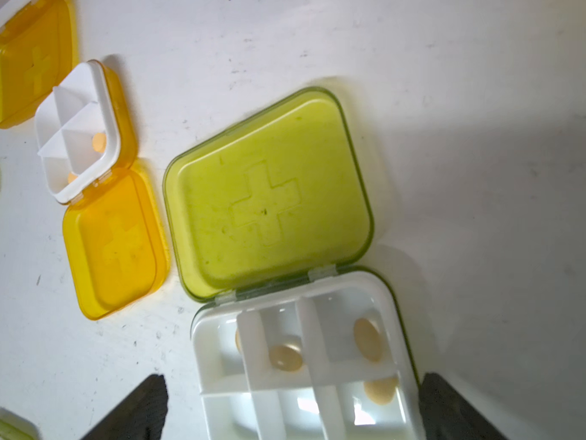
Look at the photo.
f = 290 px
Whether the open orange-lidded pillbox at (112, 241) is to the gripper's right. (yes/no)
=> No
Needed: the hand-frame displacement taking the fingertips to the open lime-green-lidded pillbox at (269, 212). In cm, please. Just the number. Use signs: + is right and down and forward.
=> [-1.2, -3.2, 6.3]
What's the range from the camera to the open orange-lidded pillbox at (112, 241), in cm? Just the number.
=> 17.7
